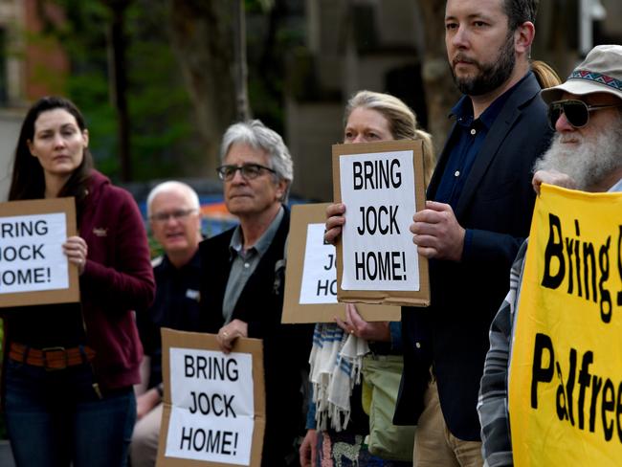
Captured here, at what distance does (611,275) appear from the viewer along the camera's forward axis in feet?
19.0

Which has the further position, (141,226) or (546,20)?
(546,20)

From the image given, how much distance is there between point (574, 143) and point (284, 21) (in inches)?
2150

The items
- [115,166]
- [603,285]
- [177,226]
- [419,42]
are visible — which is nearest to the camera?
[603,285]

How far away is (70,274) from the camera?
1079cm

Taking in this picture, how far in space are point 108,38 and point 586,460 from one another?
29440mm

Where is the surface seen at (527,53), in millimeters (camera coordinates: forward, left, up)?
(7719, -720, 599)

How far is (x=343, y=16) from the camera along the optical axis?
49875 millimetres

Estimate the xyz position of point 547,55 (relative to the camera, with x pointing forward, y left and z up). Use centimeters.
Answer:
(3506, -357, 269)

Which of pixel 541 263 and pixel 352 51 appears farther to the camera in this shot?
pixel 352 51

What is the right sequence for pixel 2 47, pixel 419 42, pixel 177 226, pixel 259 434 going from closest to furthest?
pixel 259 434 < pixel 177 226 < pixel 419 42 < pixel 2 47

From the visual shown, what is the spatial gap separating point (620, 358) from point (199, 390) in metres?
5.50

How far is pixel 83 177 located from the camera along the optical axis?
37.3 ft

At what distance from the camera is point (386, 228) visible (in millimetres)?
7820

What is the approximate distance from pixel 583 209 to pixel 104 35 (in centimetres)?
4207

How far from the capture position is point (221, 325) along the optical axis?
36.0 ft

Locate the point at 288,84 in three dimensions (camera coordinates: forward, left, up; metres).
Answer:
(50.62, 0.49, 3.24)

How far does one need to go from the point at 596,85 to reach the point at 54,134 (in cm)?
538

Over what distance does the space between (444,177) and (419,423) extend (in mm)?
990

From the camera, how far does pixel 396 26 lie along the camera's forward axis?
44.1 m

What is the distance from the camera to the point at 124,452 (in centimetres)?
1096

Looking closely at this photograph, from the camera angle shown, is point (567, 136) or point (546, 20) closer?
point (567, 136)

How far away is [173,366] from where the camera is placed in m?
11.2
